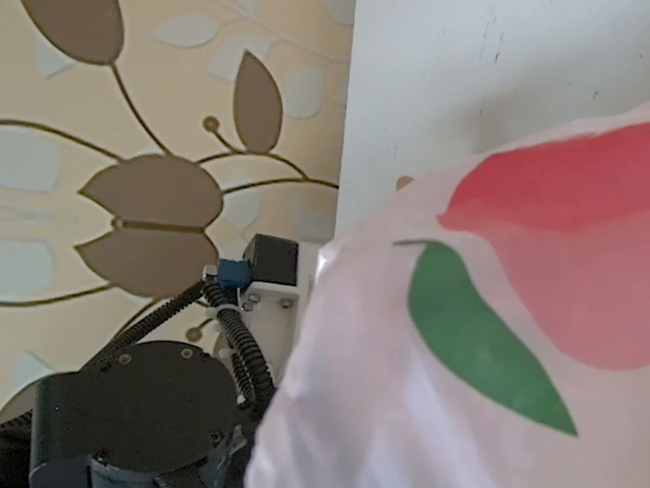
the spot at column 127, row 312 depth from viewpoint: 837 mm
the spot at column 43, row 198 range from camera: 797 mm
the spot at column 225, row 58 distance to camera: 843 mm
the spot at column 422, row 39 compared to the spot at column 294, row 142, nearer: The spot at column 422, row 39
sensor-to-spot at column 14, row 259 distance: 794 mm
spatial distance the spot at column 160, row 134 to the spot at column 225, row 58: 115 mm
